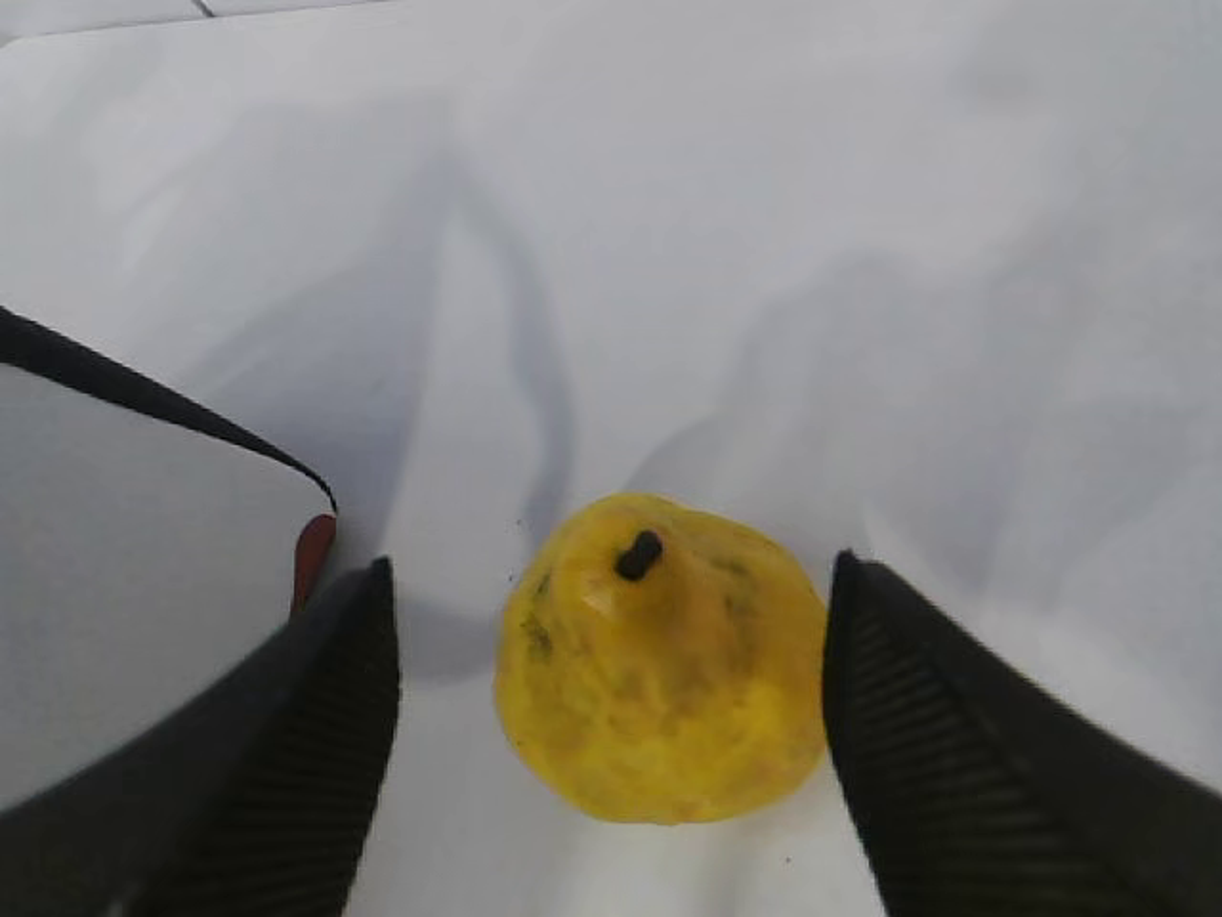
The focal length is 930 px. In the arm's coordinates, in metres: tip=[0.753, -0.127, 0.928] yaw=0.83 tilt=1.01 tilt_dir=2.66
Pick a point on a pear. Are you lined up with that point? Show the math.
Pear: pixel (659, 660)
Spot straight below the gripper: (727, 717)
Gap right in the image ≈ -0.005 m
Gap up in the image ≈ 0.006 m
Image right, in the arm's axes = (cos(yaw), sin(yaw)) = (cos(0.83), sin(0.83)) = (0.675, 0.738)
Image up, in the arm's axes = (-sin(yaw), cos(yaw)) = (-0.738, 0.675)
Move = gap right · image right + gap up · image up = -0.005 · (0.675, 0.738) + 0.006 · (-0.738, 0.675) = (-0.008, 0.000) m
Goal = tip + move = (0.753, -0.127) + (-0.008, 0.000) = (0.745, -0.127) m
Distance to move = √((-0.008)² + 0.000²) = 0.008 m
Lined up (within 0.02 m)? 0.008 < 0.02, so yes
